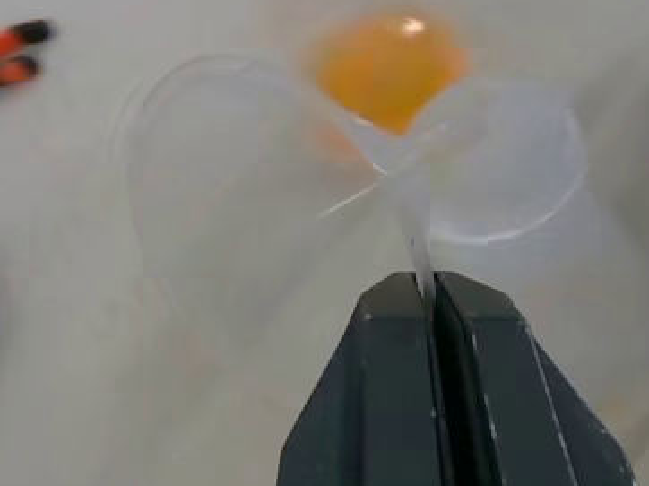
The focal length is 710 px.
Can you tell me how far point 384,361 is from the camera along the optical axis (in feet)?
0.226

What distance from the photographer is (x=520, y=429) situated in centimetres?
6.1

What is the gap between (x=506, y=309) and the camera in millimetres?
76

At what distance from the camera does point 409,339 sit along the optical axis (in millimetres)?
72

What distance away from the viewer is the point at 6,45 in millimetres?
564

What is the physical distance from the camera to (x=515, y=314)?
0.075m

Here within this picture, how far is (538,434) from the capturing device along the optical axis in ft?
0.200

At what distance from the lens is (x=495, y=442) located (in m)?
0.060

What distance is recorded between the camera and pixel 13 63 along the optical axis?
55.3 cm
